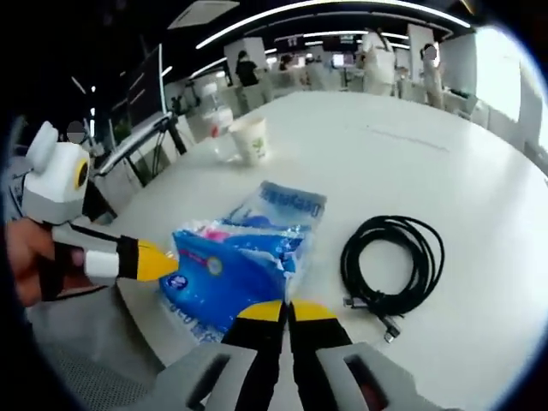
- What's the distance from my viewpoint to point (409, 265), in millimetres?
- around 149 mm
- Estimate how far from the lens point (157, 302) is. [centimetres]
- around 16.9 cm
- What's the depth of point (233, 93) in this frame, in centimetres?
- around 307.1 cm
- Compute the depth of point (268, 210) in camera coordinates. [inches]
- around 9.1 in
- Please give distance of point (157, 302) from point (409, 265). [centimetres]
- around 29.6 cm
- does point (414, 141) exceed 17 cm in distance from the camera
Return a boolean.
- true
